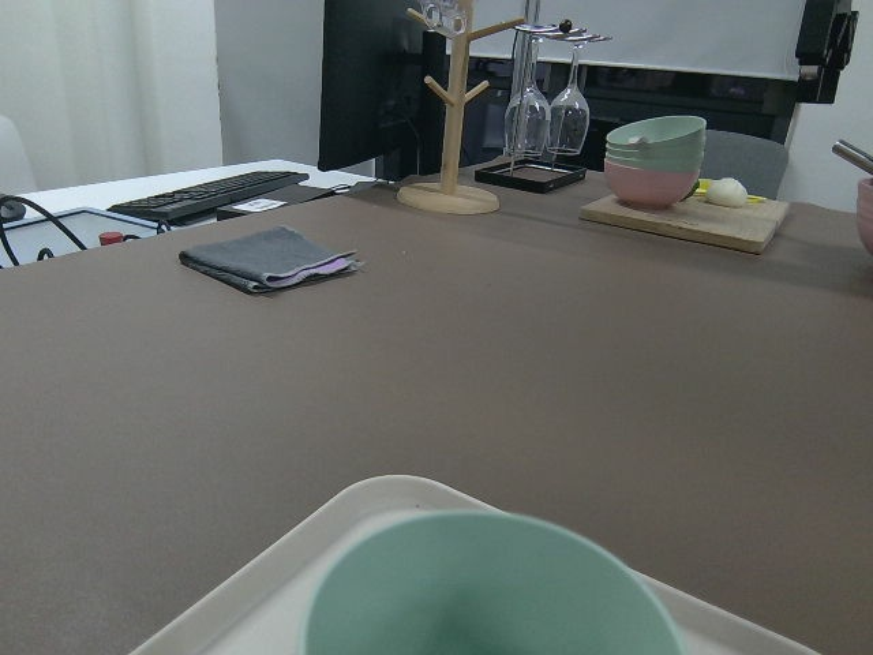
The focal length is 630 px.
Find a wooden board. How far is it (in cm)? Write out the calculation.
Location: (746, 228)
Endpoints: (589, 220), (777, 227)
Apparent span = √((777 - 589)² + (227 - 220)²) = 188 px
Real span ≈ 25.0 cm
Distance from the camera = focal length · real span / apparent span = 630 · 25.0 / 188 = 83.8 cm
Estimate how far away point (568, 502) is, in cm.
31.4
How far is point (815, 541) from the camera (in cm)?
30.0
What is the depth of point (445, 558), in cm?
21.2
